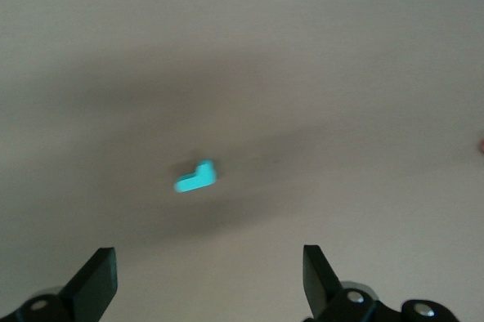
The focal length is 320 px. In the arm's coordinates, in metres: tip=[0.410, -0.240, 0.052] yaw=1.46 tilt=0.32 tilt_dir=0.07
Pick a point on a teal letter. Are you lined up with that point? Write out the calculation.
Teal letter: at (197, 178)
Where the gripper would land: (211, 186)
Error right in the picture ≈ -0.008 m
Error up in the picture ≈ 0.011 m
Picture right, in the arm's axes = (cos(yaw), sin(yaw)) = (cos(1.46), sin(1.46)) = (0.111, 0.994)
Picture up, in the arm's axes = (-sin(yaw), cos(yaw)) = (-0.994, 0.111)
Move = error right × picture right + error up × picture up = -0.008 × (0.111, 0.994) + 0.011 × (-0.994, 0.111) = (-0.012, -0.007) m
Target = tip + move = (0.410, -0.240) + (-0.012, -0.007) = (0.398, -0.247) m
Distance to move = √((-0.012)² + (-0.007)²) = 0.014 m
Lined up (within 0.02 m)? 0.014 < 0.02, so yes
